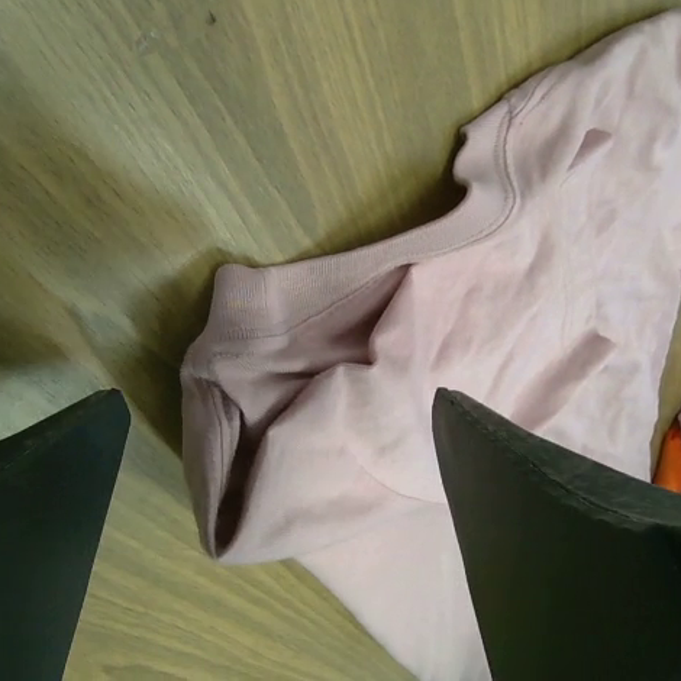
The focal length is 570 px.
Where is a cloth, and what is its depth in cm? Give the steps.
Location: (610, 177)
Opposite edges: (315, 574), (638, 24)
Apparent size = √((638 − 315)² + (574 − 24)²) = 638 px
Physical size ≈ 28.8 cm
Distance from the camera = focal length × physical size ÷ apparent size = 570 × 28.8 ÷ 638 = 25.7 cm
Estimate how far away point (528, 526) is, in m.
0.092
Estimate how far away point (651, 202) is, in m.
0.319
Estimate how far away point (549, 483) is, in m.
0.086
